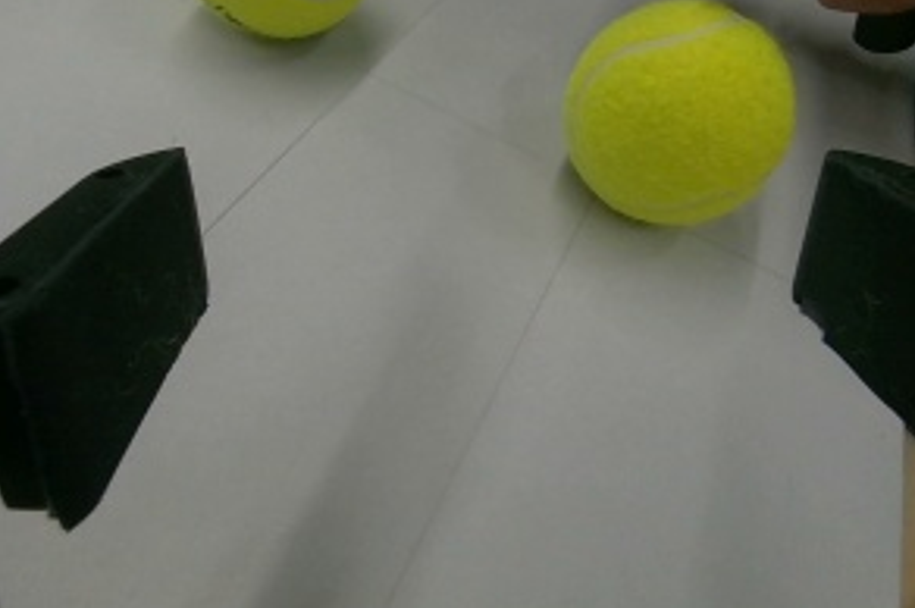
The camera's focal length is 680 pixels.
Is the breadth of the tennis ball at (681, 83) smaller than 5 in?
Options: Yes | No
Yes
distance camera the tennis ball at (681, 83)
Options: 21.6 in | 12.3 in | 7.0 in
7.0 in
